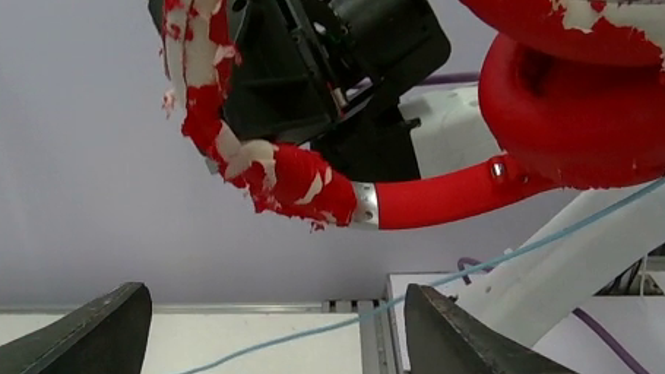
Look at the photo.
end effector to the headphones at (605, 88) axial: 6cm
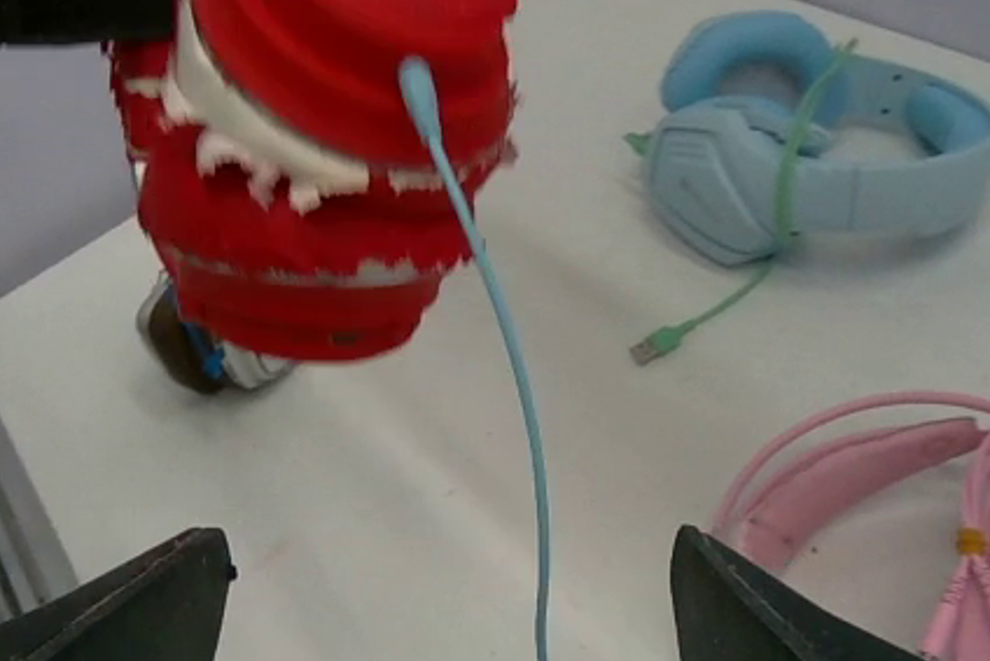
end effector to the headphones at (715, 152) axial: 39cm
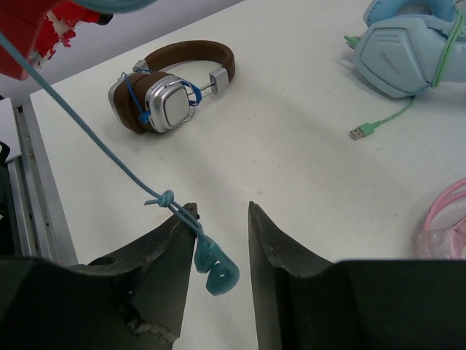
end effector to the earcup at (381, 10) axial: 33cm
